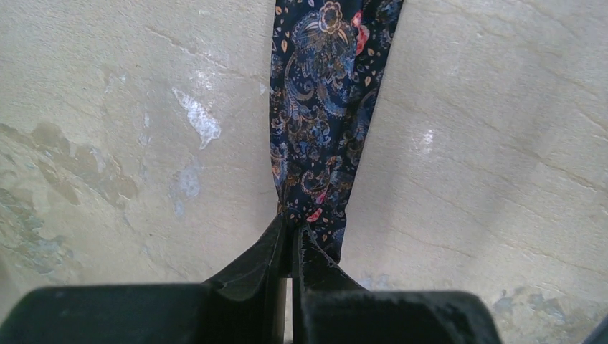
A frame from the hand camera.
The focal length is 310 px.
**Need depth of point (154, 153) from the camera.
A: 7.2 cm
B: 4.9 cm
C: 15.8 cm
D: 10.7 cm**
C

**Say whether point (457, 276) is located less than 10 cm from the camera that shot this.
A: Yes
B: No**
B

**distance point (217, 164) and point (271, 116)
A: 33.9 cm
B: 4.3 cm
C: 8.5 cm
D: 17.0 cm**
B

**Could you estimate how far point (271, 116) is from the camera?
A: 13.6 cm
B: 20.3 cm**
A

